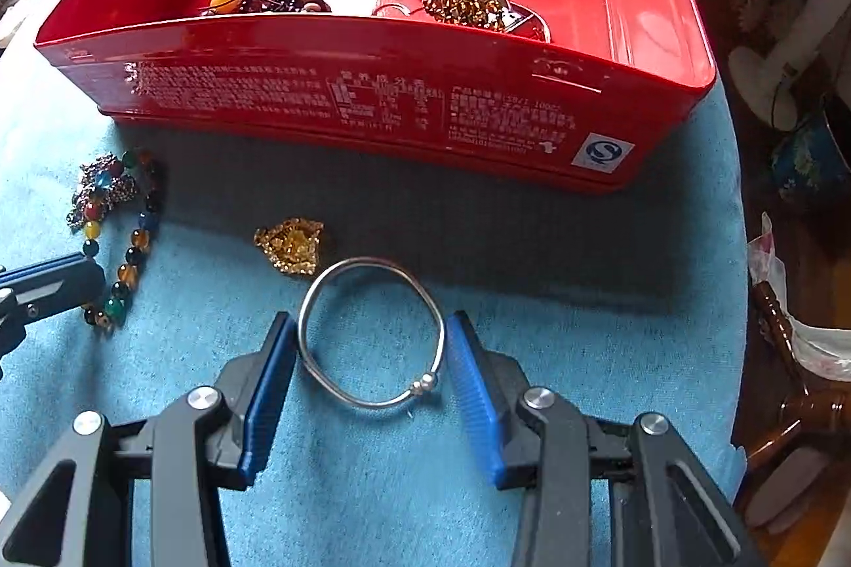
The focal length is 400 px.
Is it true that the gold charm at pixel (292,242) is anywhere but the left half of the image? no
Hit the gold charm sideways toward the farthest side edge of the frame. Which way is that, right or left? right
